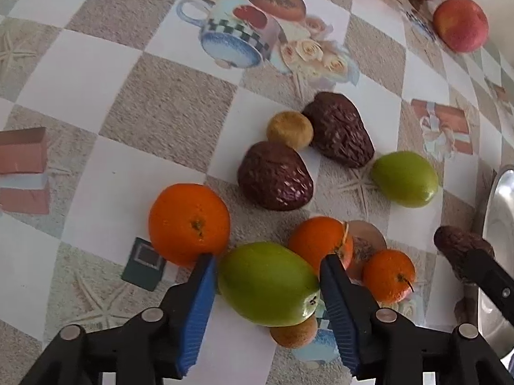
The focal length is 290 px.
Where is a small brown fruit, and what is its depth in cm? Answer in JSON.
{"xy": [290, 130], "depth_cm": 15.5}
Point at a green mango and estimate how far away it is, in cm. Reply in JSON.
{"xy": [267, 283], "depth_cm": 11.0}
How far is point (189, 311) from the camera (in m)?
0.079
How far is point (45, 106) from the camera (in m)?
0.127
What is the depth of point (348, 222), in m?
0.183
